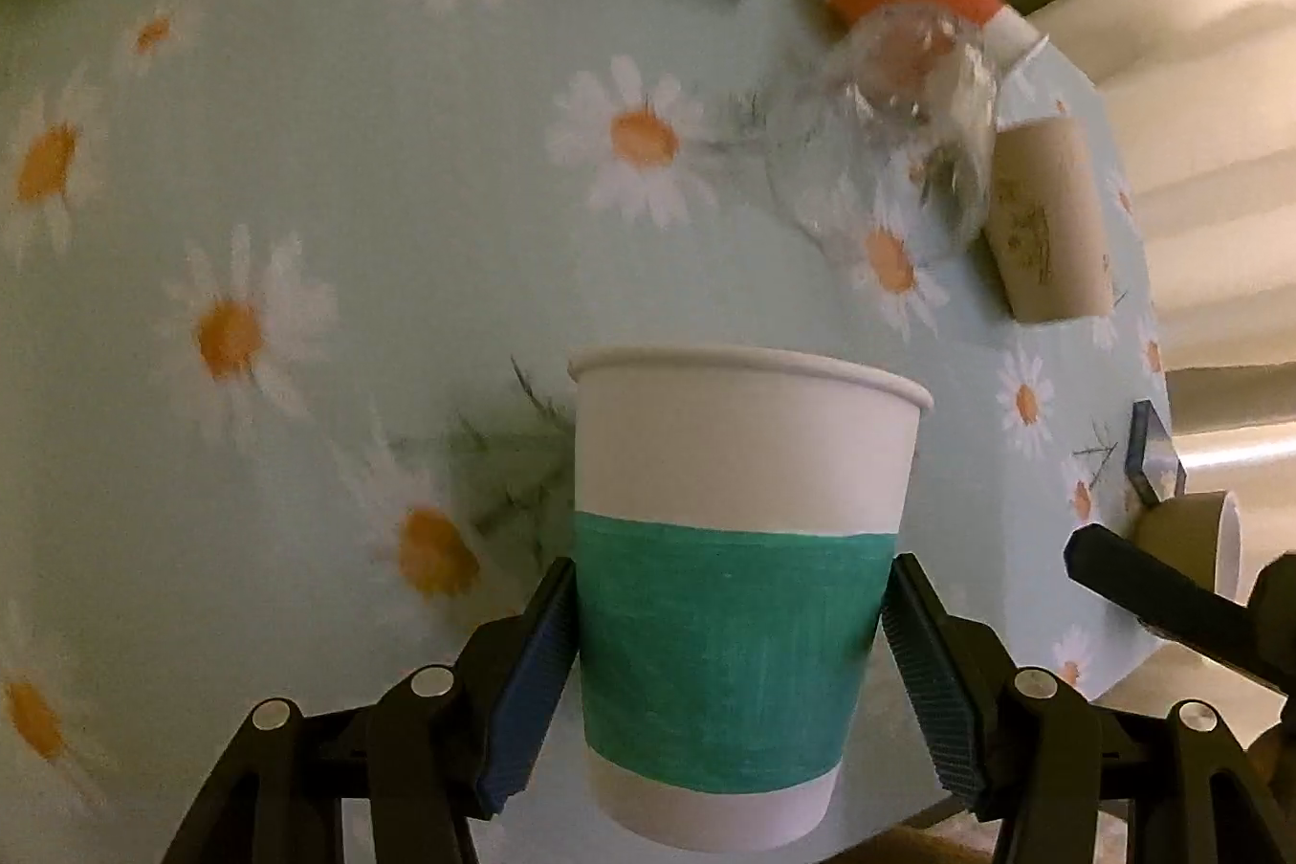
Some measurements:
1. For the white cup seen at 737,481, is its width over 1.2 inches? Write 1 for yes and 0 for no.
1
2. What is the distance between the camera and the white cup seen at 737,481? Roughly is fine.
9 centimeters
